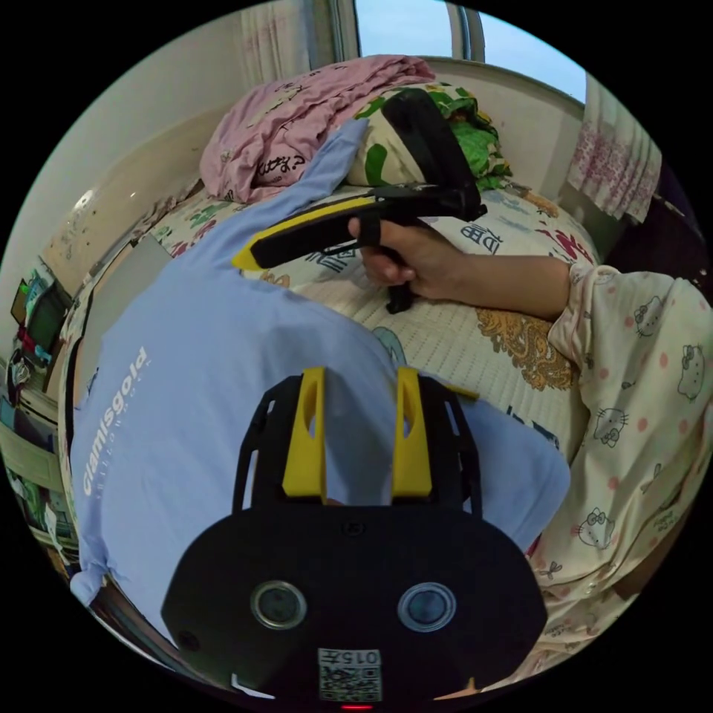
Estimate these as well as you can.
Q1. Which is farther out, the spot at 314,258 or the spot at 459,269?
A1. spot at 314,258

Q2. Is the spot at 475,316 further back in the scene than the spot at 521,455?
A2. Yep

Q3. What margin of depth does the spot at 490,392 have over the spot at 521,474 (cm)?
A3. 5.6

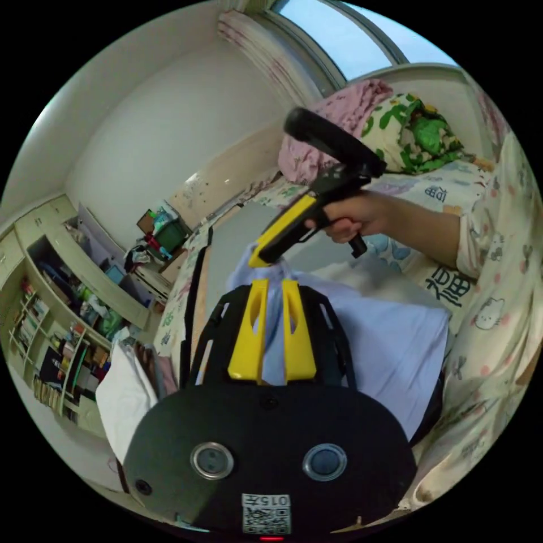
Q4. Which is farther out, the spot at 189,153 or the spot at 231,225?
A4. spot at 189,153

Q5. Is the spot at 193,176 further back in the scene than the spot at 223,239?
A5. Yep

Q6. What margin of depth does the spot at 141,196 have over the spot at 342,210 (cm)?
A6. 152.5

